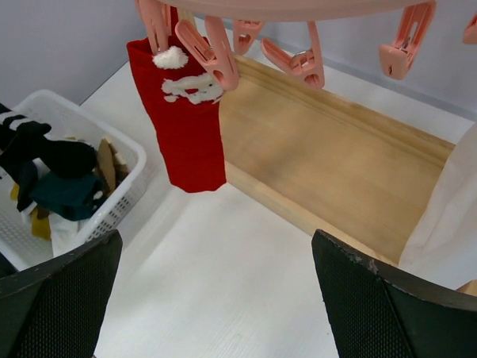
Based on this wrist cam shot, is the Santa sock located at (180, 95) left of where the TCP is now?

yes

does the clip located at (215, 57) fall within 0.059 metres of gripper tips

no

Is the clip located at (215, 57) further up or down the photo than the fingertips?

up

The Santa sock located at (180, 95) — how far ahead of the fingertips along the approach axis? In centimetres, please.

15.9

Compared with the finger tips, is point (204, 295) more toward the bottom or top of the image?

bottom

